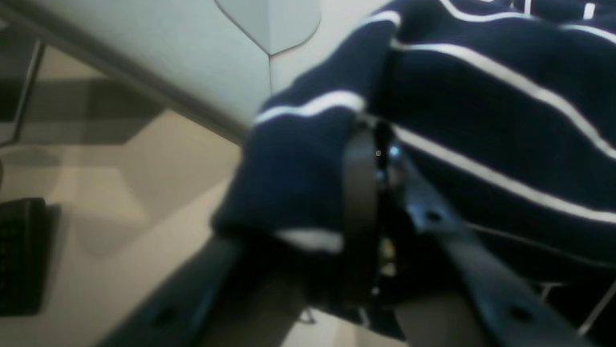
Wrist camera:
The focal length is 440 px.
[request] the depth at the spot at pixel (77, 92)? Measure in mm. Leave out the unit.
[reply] 588
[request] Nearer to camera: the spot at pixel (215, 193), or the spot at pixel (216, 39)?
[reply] spot at pixel (216, 39)
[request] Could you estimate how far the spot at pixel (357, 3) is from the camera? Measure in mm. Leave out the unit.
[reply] 389
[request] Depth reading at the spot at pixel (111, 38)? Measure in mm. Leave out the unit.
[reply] 257
